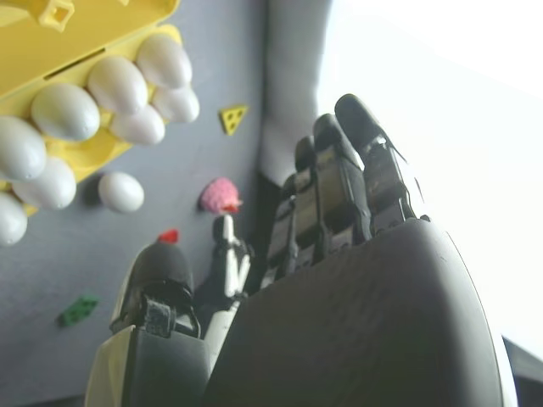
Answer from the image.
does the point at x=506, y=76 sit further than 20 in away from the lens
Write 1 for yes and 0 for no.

0

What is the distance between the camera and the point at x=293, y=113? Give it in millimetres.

I'd say 465 mm.

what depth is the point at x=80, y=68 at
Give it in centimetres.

I'd estimate 20.1 cm.

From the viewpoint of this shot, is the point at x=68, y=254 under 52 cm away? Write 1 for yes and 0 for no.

1

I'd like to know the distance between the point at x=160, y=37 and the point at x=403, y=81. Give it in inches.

approx 10.5 in

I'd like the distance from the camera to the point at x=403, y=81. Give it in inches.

About 13.3 in.

